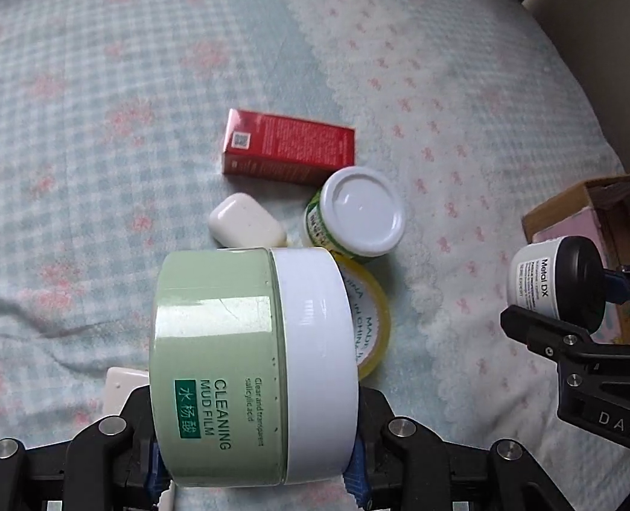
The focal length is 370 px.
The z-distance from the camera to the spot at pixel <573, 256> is 154 millimetres.
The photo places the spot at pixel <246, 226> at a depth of 274 millimetres.
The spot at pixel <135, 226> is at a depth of 263 millimetres.
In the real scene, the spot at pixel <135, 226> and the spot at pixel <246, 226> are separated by 87 millimetres, point to point.
